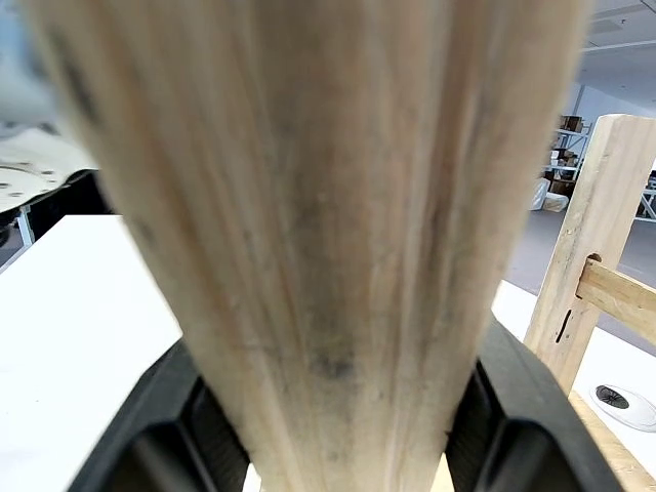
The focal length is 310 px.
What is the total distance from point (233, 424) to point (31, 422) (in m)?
0.28

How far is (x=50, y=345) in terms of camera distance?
30.4 centimetres

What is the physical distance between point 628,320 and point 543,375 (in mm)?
188

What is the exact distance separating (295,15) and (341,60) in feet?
0.04

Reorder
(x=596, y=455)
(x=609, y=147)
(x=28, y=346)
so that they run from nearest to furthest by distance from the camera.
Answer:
1. (x=596, y=455)
2. (x=609, y=147)
3. (x=28, y=346)

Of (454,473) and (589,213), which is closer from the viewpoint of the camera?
(454,473)

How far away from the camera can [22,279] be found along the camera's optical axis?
412mm

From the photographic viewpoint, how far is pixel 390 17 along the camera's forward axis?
0.208ft

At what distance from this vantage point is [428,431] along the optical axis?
0.206 ft

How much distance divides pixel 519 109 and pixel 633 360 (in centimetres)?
43.0

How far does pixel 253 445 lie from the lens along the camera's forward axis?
64 millimetres

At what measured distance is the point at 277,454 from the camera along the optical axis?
6.5cm

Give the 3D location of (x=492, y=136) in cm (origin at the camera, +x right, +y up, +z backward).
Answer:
(3.4, 2.7, -6.8)

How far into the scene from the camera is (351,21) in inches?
2.49

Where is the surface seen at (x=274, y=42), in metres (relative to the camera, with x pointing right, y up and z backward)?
(-0.013, 0.045, -0.064)

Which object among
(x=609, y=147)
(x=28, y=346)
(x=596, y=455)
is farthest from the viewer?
(x=28, y=346)

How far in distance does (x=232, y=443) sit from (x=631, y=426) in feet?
1.16

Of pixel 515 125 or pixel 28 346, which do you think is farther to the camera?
pixel 28 346

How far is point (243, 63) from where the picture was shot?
6.5cm

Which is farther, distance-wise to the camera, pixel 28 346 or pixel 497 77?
pixel 28 346

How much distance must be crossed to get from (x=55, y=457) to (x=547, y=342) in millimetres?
351

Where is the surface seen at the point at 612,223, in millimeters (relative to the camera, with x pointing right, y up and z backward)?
(178, 25, -201)

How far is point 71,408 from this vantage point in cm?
24.2
